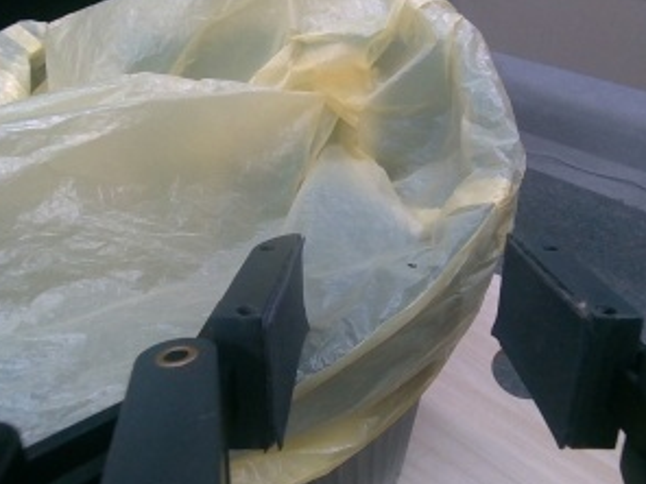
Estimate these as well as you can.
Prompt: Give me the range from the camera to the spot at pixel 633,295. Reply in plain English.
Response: Seen from the camera, the spot at pixel 633,295 lies at a depth of 1166 mm.

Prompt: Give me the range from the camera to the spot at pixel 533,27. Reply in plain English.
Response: Seen from the camera, the spot at pixel 533,27 lies at a depth of 1366 mm.

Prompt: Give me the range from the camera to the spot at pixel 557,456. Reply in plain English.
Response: Seen from the camera, the spot at pixel 557,456 lies at a depth of 331 mm.

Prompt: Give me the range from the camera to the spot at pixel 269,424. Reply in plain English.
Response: Seen from the camera, the spot at pixel 269,424 lies at a depth of 75 mm.

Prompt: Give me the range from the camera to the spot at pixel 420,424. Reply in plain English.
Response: Seen from the camera, the spot at pixel 420,424 lies at a depth of 360 mm.

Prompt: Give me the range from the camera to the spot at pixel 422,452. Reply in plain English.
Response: Seen from the camera, the spot at pixel 422,452 lies at a depth of 345 mm.

